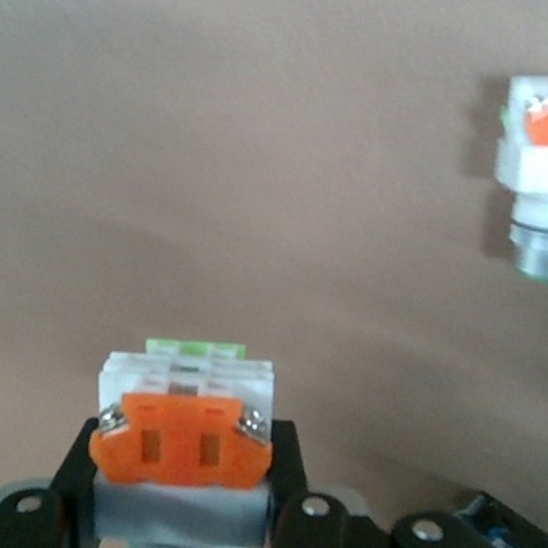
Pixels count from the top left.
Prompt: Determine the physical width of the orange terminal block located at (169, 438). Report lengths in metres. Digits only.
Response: 0.018

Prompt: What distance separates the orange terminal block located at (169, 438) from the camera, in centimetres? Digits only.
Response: 12.0

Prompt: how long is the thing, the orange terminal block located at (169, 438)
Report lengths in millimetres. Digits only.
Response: 35

